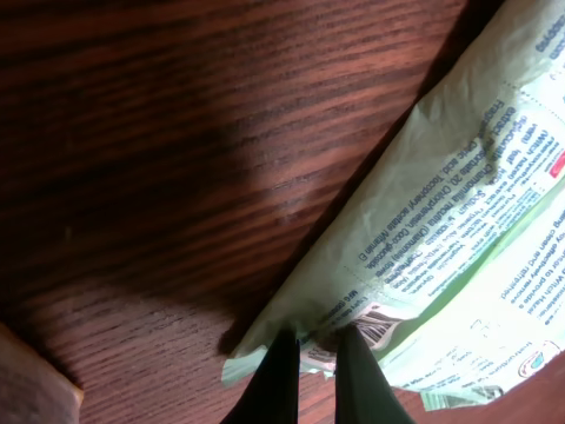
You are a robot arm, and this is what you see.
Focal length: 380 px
What's the camera depth reading for point (33, 74)? Report lengths in cm. No need to be exact.

~6 cm

So how far away from us is point (437, 37) in this picture? Report lengths in cm. No need to be exact.

~7 cm

Point (27, 379) is how far from the camera? Report lengths in cm. No need to be exact.

~7 cm

Distance of point (339, 273) from the lens? Report lengths in cm. No need to be exact.

~8 cm

Which is further off, point (201, 385) or point (107, 217)?

Point (201, 385)

Camera-to-point (273, 103) range? Report lengths in cm. No need to be exact.

~7 cm

How far is it from point (273, 103) over to point (201, 385)? Report lengths in cm. No need to be exact.

~8 cm

